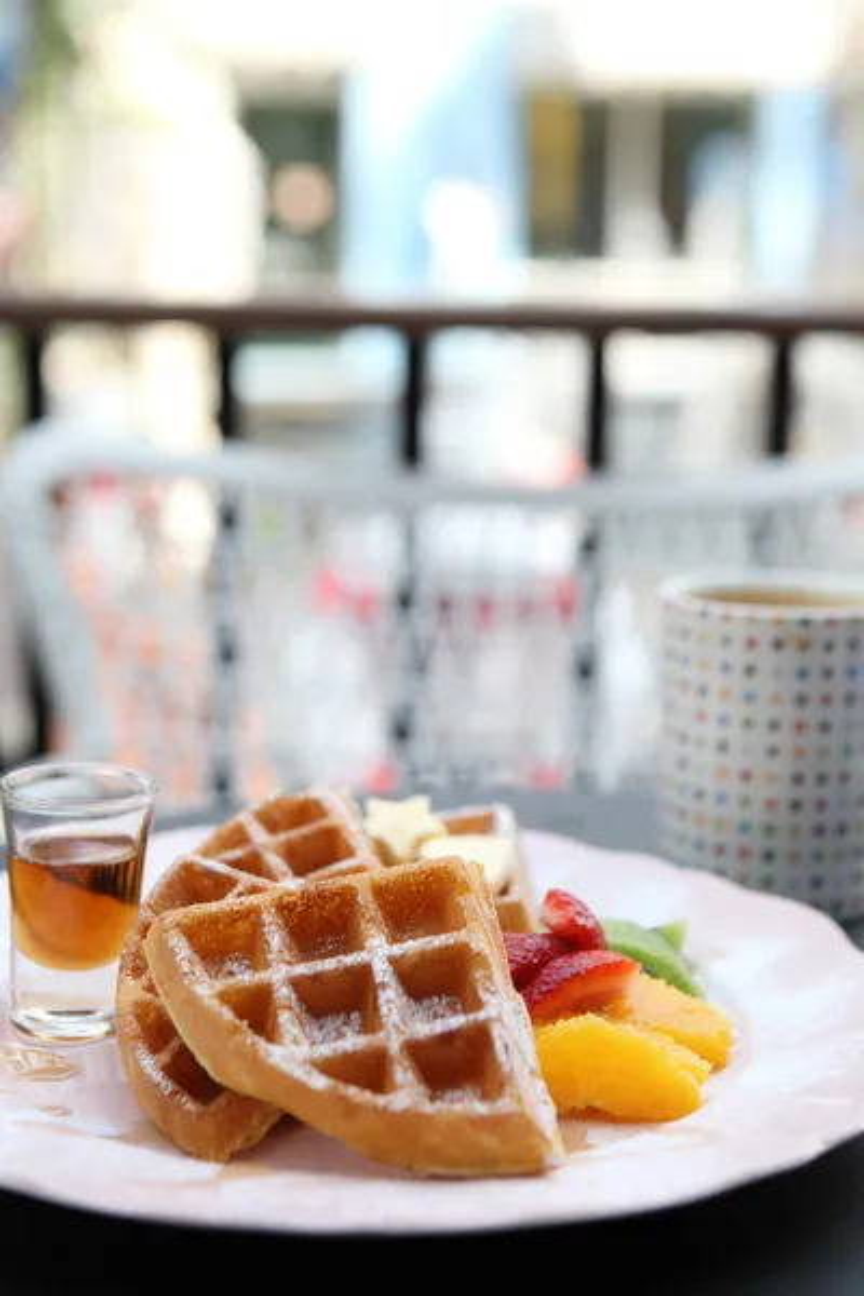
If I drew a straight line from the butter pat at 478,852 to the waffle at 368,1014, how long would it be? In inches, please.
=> The distance is about 4.4 inches.
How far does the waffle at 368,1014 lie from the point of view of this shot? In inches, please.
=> The camera is 27.3 inches from the waffle at 368,1014.
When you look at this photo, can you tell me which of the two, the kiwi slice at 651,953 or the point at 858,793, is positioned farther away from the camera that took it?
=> The point at 858,793 is farther.
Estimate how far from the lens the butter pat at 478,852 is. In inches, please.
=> It's about 31.3 inches away.
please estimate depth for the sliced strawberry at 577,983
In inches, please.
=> 27.7 inches or so.
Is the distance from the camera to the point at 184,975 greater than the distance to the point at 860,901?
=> No
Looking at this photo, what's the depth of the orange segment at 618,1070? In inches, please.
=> Estimated at 26.4 inches.
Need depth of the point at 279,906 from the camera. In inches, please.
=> It's about 28.1 inches away.
